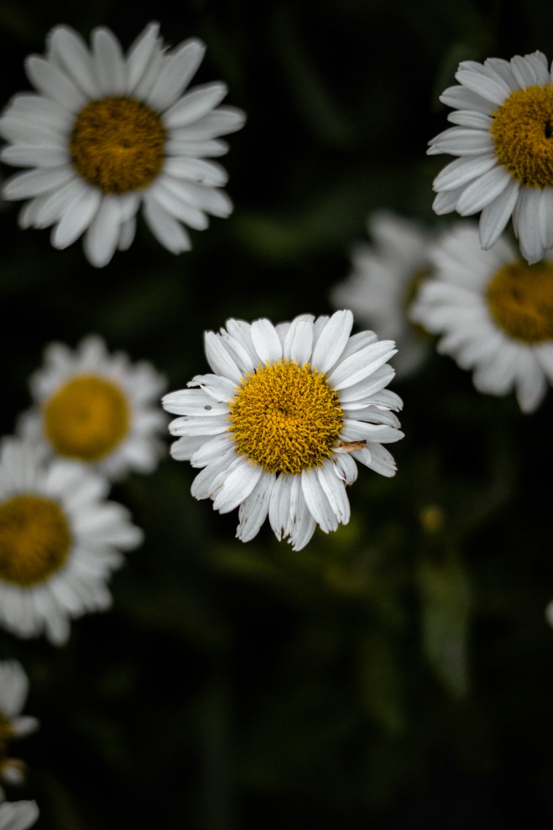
The white daisy petal at (109,63) and the white petal at (103,232) are 41 millimeters apart.
The white petal at (103,232) is approximately 8 millimeters in width.
Edge to edge, the flower disc floret at (285,418) spans 24 millimeters.
Of the white petal at (103,232) and the flower disc floret at (285,418), nearest the camera position is the flower disc floret.
By my estimate, the white daisy petal at (109,63) is 251 millimeters from the camera.
